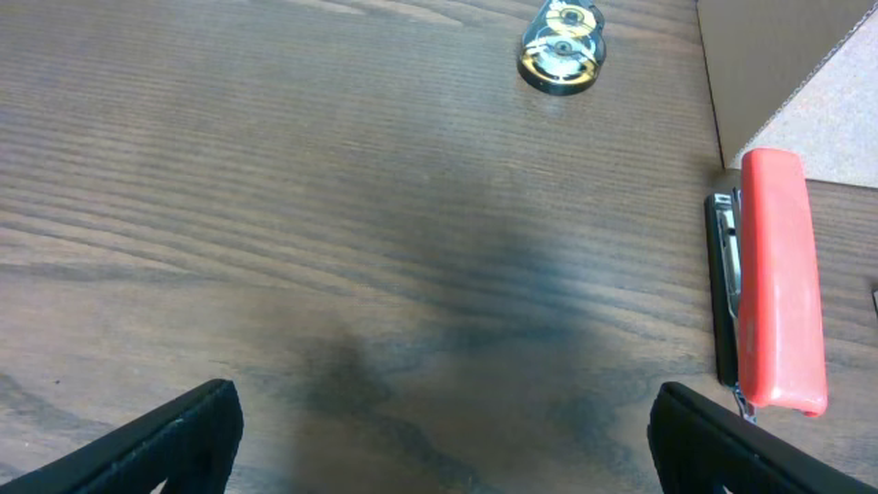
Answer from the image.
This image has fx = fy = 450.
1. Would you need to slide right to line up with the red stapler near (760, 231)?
Yes.
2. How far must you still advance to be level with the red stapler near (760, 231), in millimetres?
80 mm.
